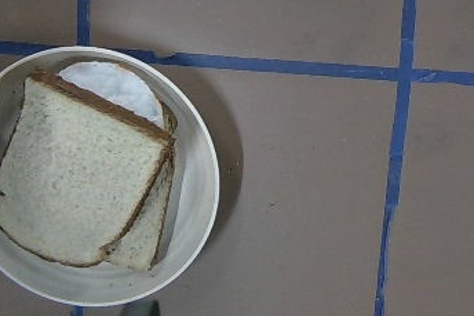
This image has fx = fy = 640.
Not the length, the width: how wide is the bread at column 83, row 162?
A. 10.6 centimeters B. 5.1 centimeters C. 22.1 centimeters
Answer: A. 10.6 centimeters
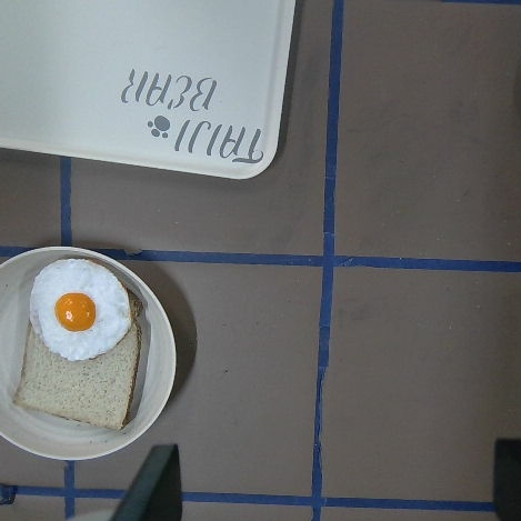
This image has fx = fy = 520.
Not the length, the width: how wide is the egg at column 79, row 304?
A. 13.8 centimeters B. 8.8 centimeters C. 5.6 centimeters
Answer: B. 8.8 centimeters
